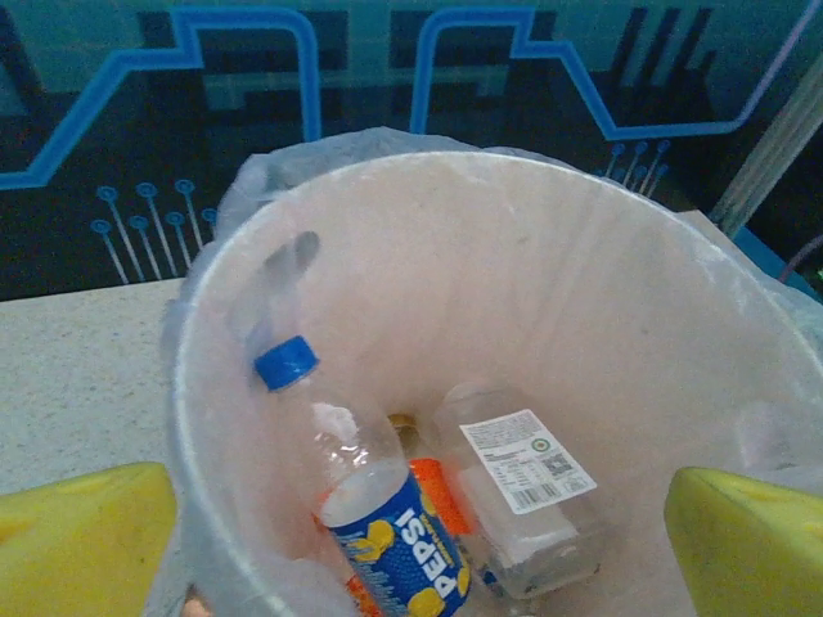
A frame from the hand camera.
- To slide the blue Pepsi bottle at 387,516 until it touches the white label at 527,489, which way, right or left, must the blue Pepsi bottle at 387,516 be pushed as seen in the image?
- right
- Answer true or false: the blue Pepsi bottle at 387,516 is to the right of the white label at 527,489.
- false
